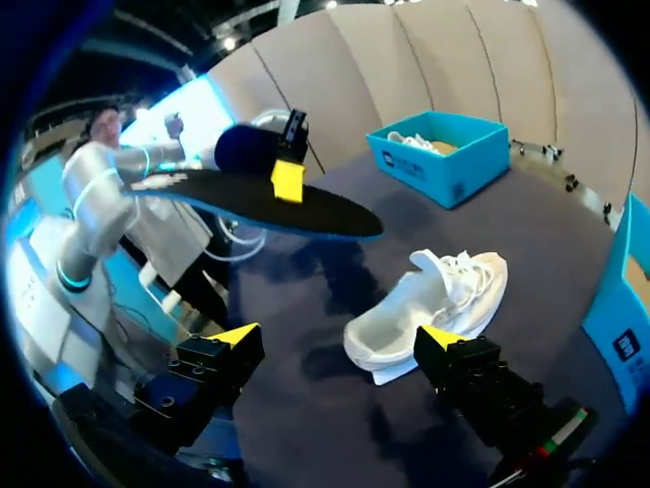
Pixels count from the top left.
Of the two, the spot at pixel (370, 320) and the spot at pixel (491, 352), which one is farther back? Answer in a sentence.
Comparing how far the spot at pixel (370, 320) and the spot at pixel (491, 352) are from the camera, the farther is the spot at pixel (370, 320).
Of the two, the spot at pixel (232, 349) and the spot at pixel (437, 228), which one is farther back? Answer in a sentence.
Comparing how far the spot at pixel (232, 349) and the spot at pixel (437, 228) are from the camera, the farther is the spot at pixel (437, 228).
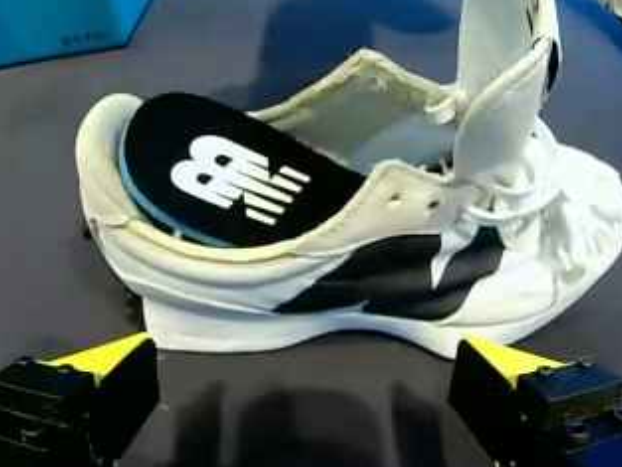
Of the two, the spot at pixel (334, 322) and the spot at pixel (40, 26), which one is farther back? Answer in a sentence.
Comparing how far the spot at pixel (334, 322) and the spot at pixel (40, 26) are from the camera, the farther is the spot at pixel (40, 26).
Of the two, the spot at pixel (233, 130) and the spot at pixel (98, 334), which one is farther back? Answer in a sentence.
Comparing how far the spot at pixel (233, 130) and the spot at pixel (98, 334) are from the camera, the farther is the spot at pixel (98, 334).
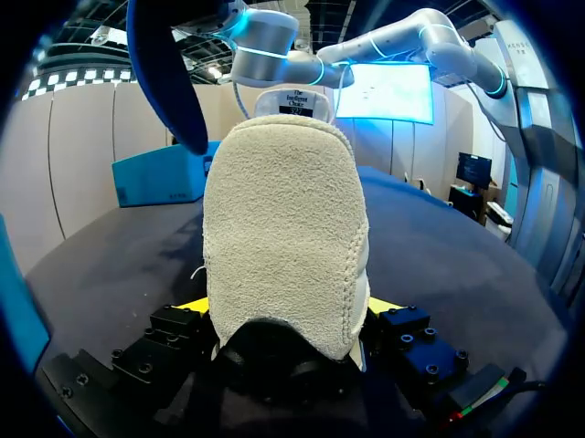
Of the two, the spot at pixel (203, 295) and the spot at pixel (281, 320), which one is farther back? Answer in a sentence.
Comparing how far the spot at pixel (203, 295) and the spot at pixel (281, 320) are from the camera, the farther is the spot at pixel (203, 295).
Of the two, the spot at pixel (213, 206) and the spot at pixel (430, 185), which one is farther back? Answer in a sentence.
Comparing how far the spot at pixel (213, 206) and the spot at pixel (430, 185) are from the camera, the farther is the spot at pixel (430, 185).
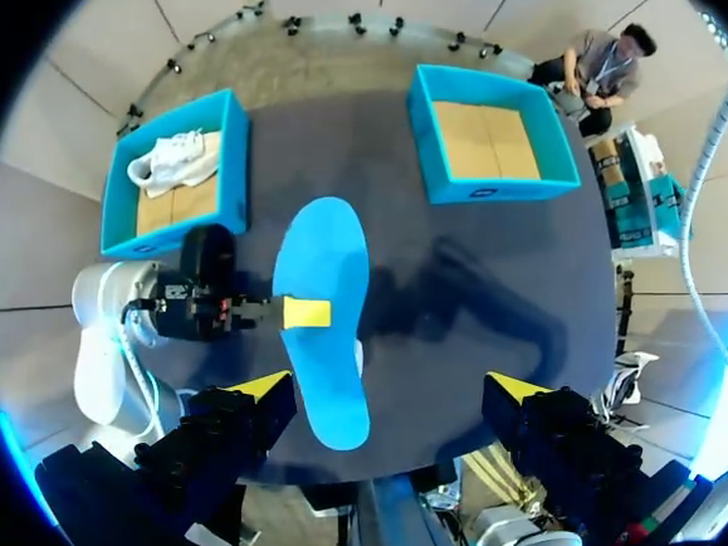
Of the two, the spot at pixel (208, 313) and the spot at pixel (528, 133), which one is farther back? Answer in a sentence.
Comparing how far the spot at pixel (208, 313) and the spot at pixel (528, 133) are from the camera, the farther is the spot at pixel (528, 133).
